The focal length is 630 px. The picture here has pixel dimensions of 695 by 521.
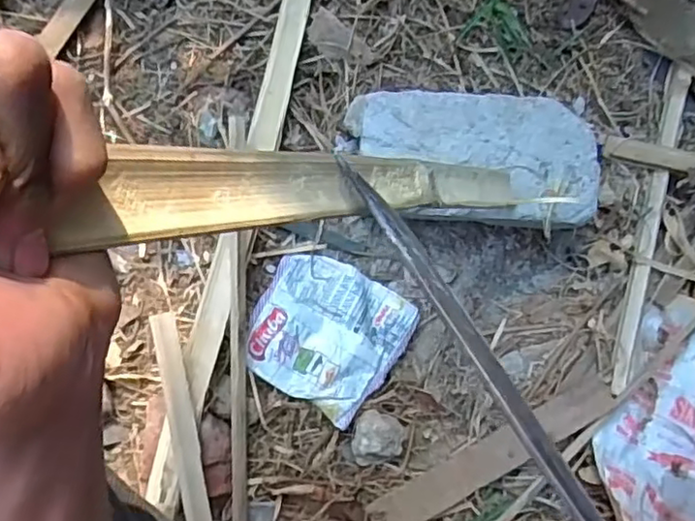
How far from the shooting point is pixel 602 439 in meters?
0.536

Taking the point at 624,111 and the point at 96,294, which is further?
the point at 624,111

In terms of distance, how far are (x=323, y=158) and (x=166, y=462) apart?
324 millimetres

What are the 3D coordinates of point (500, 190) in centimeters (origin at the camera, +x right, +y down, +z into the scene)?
(11.7, -5.4, 47.9)

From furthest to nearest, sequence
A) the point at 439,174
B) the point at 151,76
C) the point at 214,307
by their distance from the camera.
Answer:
the point at 151,76 > the point at 214,307 > the point at 439,174

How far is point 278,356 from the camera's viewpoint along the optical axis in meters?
0.536

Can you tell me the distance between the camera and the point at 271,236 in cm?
56.0

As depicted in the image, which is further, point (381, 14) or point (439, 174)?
point (381, 14)

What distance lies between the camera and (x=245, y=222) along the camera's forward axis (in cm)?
22.7

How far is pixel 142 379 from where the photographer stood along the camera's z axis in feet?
1.777

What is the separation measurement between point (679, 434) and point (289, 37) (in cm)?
48.8

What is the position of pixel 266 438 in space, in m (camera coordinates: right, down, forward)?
(-0.069, 0.152, 0.536)

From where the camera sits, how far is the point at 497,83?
0.581 metres

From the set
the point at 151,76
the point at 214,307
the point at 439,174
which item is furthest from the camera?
the point at 151,76

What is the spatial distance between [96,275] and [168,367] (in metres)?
0.332

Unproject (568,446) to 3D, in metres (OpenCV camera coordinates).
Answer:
(0.189, 0.160, 0.537)

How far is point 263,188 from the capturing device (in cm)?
24.1

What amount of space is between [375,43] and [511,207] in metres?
0.199

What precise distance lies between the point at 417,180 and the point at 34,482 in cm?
25.1

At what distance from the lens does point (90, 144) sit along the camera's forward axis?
147 millimetres

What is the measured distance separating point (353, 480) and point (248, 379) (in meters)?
0.126

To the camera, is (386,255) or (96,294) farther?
(386,255)

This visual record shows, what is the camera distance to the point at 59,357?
13.9cm
